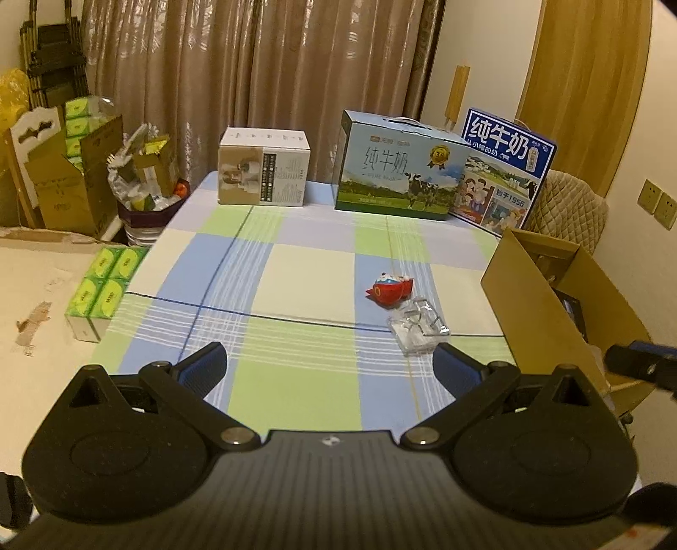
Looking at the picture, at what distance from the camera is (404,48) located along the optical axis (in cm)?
114.3

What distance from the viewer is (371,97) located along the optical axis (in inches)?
52.77

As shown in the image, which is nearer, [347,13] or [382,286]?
[382,286]

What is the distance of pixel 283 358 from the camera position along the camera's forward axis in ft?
1.220

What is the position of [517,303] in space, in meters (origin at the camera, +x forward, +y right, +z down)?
(0.427, 0.288, 0.053)

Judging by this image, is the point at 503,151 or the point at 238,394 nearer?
the point at 238,394

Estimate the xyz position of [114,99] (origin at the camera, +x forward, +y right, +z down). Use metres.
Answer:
(1.208, -1.157, -0.908)

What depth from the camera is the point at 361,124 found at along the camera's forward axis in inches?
22.07

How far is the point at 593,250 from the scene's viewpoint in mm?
824

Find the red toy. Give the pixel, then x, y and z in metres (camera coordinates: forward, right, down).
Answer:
(390, 289), at (0.450, 0.086, 0.028)

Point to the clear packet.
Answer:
[418,330]

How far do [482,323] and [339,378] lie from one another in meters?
0.264

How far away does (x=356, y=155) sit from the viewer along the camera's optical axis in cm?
60.1

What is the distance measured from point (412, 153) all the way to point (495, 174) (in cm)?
22.2

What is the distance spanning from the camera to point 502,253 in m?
0.483

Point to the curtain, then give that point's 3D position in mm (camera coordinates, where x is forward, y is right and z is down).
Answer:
[254, 85], at (1238, -348, -839)

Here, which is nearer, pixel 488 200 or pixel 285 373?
pixel 285 373

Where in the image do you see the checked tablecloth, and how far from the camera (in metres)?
[305,275], 0.498 metres

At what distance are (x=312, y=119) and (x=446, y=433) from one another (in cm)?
158.1

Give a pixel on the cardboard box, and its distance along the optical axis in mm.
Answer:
[546,296], 357 mm

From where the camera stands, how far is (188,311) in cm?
40.0

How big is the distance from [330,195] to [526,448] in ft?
2.347
